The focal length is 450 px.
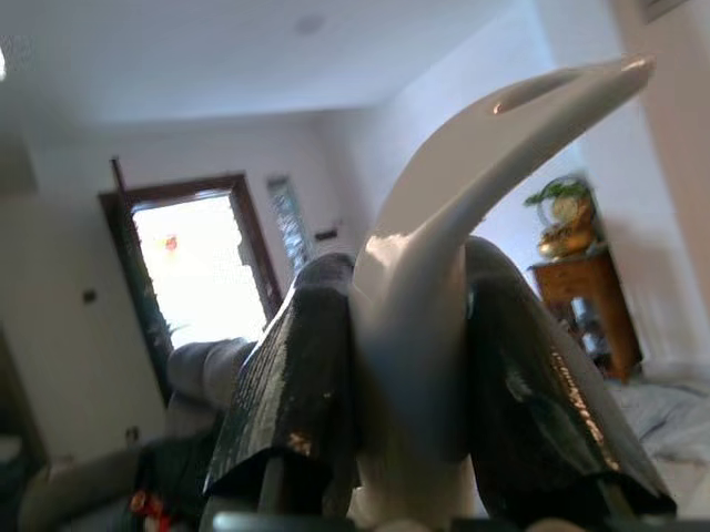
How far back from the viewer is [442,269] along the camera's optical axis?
0.207ft

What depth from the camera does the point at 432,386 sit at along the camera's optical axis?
6.5 cm

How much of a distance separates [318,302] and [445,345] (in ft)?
0.065

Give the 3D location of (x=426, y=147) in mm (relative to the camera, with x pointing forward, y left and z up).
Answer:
(80, -12, 20)

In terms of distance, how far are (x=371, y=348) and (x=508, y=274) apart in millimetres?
23

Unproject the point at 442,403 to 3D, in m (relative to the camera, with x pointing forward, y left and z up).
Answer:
(0.066, -0.012, -0.022)

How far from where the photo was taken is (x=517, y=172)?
62 millimetres

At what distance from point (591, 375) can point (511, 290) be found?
0.015 metres

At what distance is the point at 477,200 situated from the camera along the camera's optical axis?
6.3cm

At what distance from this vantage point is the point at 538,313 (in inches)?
2.50

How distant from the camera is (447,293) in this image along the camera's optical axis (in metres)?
0.064

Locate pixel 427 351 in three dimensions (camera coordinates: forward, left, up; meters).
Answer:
(0.064, -0.009, -0.013)

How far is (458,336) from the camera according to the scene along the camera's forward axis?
6.4 centimetres

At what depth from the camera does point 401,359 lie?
65 millimetres

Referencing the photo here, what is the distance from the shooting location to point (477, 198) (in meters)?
0.063
